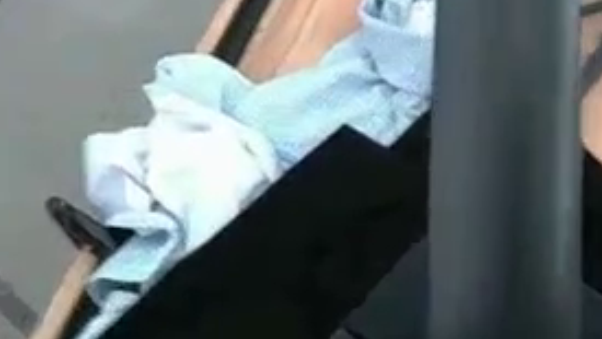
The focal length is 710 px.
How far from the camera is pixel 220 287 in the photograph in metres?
0.487

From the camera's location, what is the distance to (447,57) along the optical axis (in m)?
0.060

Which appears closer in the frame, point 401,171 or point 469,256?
point 469,256

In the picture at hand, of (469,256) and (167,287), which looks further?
(167,287)

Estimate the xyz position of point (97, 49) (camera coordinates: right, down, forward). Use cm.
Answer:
(-47.9, -29.0, 178.0)

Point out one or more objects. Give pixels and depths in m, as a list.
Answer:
- dark bar [502,193]: 0.057 m

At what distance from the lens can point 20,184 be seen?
1.582m

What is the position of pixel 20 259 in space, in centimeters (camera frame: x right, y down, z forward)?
(-54.0, 17.5, 148.2)

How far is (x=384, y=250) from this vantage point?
0.504 m

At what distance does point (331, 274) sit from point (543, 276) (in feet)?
1.447

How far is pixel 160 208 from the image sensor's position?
20.14 inches

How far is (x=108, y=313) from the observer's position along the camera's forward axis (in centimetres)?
47.7

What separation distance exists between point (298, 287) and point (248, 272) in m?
0.035

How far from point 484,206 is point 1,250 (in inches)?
61.68

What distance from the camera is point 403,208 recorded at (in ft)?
1.714

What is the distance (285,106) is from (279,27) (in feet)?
0.398

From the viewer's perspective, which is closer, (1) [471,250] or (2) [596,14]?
(1) [471,250]

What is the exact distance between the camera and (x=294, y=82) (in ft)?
1.994
